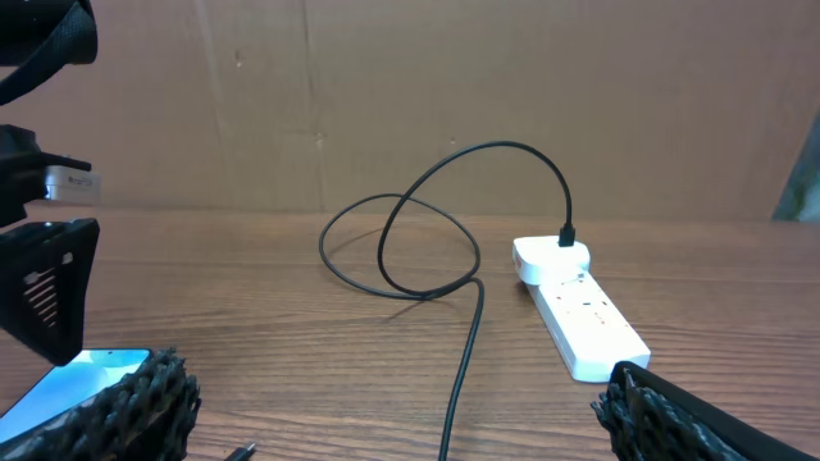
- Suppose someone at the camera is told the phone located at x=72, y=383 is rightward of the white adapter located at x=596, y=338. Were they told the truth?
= no
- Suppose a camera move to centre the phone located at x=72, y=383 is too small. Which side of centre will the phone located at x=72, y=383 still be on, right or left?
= left
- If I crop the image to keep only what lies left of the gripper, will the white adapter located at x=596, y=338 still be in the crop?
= no
